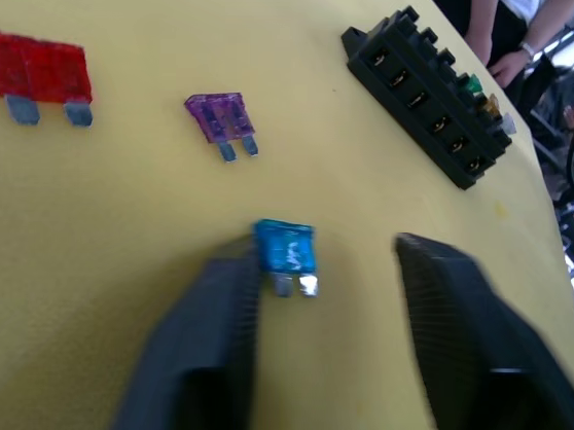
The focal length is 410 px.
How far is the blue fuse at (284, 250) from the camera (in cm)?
10.7
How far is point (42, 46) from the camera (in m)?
0.086
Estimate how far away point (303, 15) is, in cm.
19.7
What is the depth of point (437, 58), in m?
0.203
